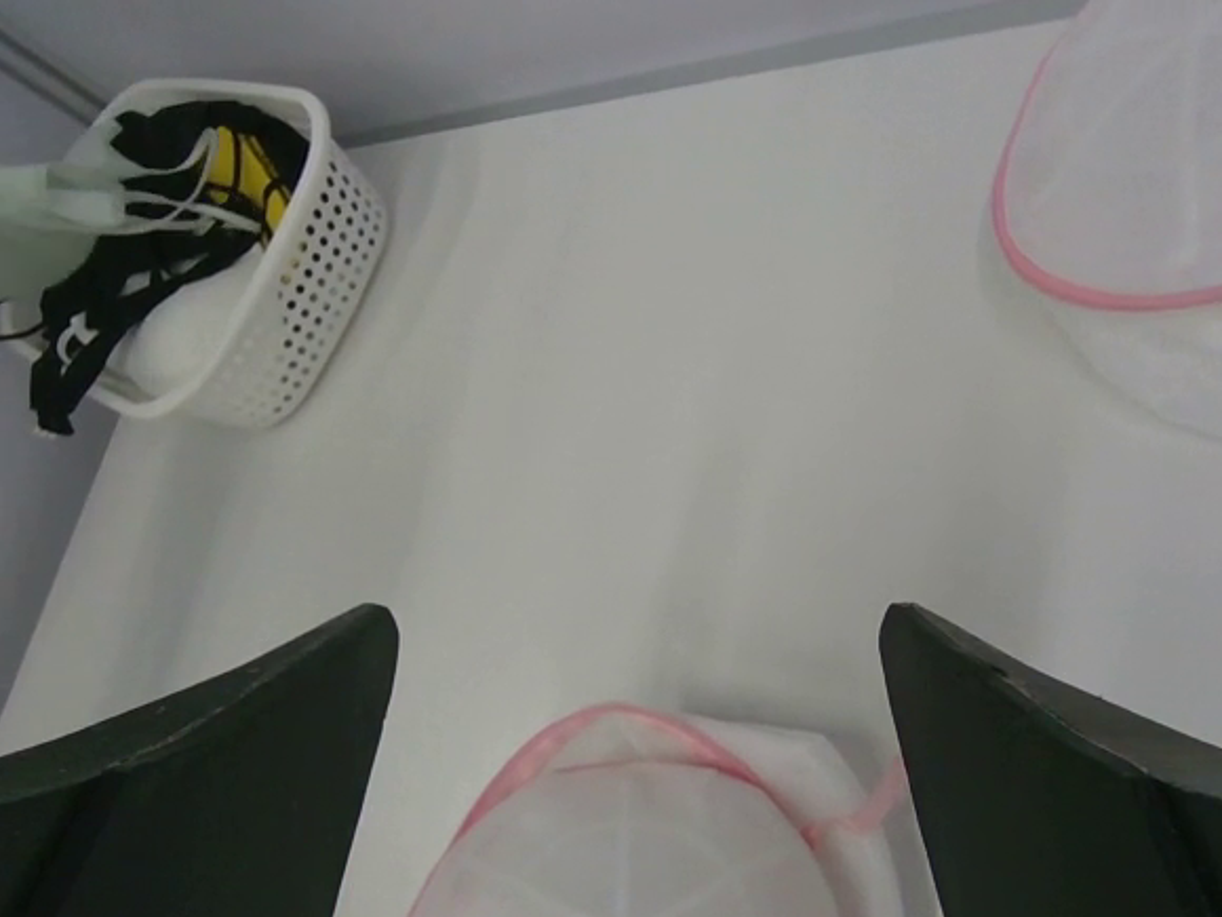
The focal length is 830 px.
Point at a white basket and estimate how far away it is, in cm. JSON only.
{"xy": [293, 310], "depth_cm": 52.2}
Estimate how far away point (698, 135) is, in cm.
47.4
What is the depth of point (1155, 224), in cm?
24.8
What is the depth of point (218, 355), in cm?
48.8
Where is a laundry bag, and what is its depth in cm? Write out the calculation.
Pixel: (664, 863)
Edges: (443, 857), (890, 857)
Size in pixels = 890 - 443 = 447 px
Actual size ≈ 16.2 cm
Distance = focal length * actual size / size in pixels = 830 * 16.2 / 447 = 30.1 cm
